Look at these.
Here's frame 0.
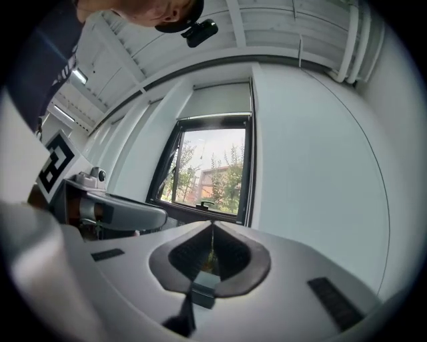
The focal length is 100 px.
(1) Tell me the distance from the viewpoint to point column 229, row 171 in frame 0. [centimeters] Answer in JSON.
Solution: {"value_cm": 81.8}
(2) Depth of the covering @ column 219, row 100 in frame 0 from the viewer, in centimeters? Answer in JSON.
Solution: {"value_cm": 90.3}
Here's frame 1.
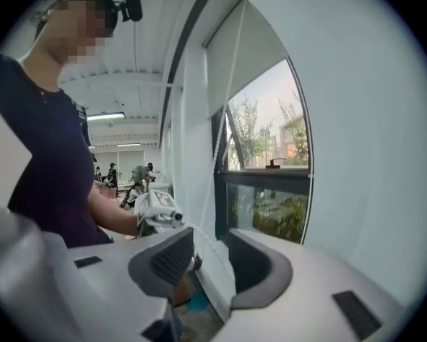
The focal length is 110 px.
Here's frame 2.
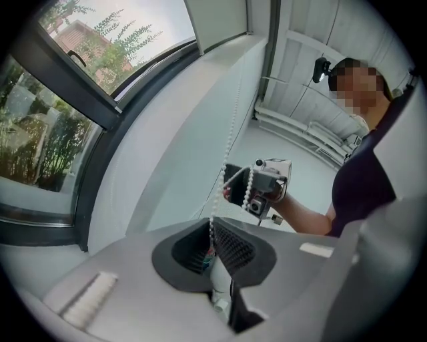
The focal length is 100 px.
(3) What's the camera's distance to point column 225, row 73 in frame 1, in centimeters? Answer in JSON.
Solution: {"value_cm": 68.9}
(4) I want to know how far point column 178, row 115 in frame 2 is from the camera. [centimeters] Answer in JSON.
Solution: {"value_cm": 26.1}
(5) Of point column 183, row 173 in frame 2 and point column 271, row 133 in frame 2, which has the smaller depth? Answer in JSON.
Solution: {"value": "point column 183, row 173 in frame 2"}
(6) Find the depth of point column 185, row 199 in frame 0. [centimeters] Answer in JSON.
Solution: {"value_cm": 88.1}
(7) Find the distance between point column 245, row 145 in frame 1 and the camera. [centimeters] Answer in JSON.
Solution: {"value_cm": 88.6}
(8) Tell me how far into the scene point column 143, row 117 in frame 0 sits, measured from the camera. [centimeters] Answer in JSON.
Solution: {"value_cm": 125.3}
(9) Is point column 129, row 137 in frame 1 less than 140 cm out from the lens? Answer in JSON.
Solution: {"value": false}
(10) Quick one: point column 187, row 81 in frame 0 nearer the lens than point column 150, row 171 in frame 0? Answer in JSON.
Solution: {"value": false}
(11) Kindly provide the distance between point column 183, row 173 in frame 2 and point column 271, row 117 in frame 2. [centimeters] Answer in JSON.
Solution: {"value_cm": 203.8}
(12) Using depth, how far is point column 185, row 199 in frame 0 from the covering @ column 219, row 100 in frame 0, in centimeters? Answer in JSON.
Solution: {"value_cm": 103.3}
